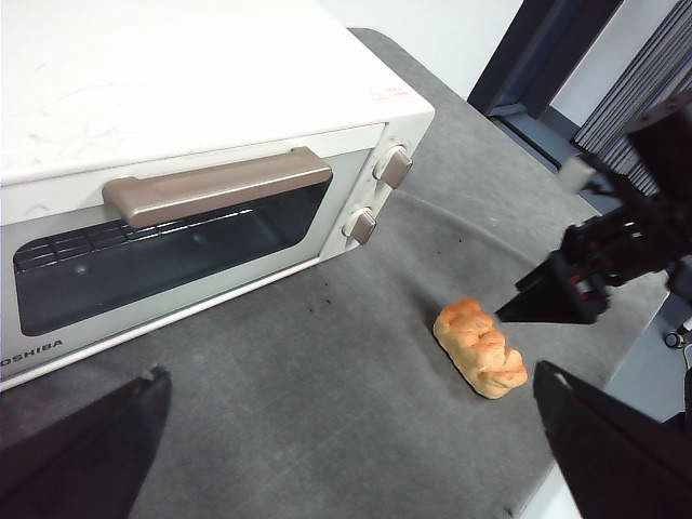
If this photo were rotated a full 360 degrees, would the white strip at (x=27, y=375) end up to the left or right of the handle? left
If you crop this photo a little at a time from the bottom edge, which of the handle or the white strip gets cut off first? the white strip
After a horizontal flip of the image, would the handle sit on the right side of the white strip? no
